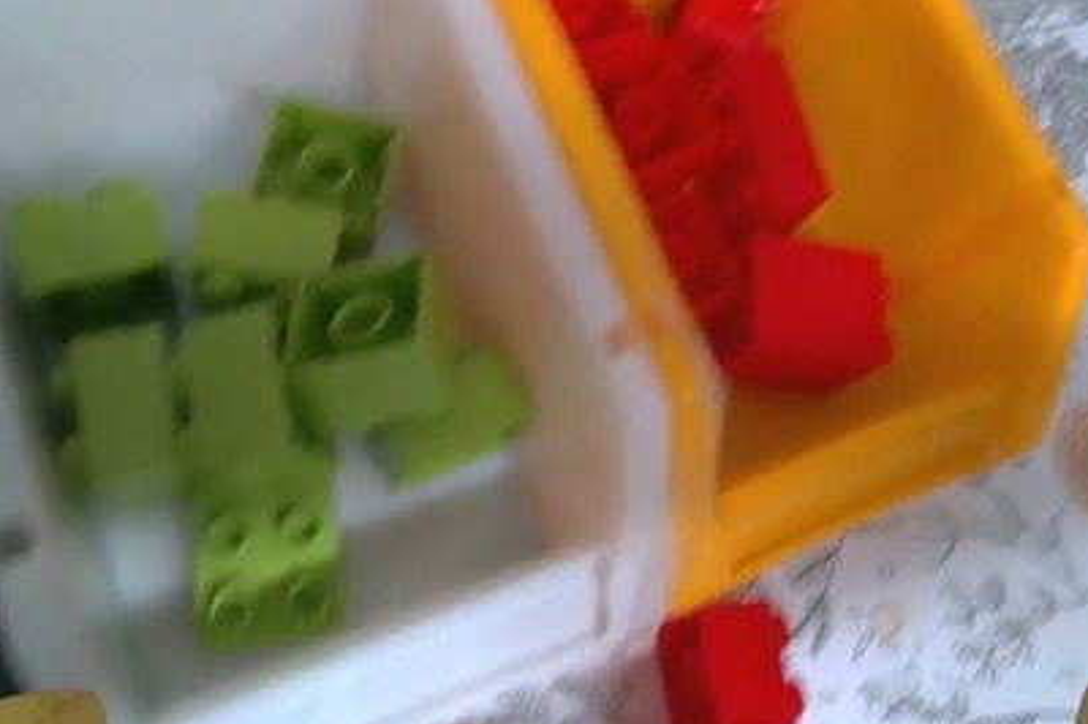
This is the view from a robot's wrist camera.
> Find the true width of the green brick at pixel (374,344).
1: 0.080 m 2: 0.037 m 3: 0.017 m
2
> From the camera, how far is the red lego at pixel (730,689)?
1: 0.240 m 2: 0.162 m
1
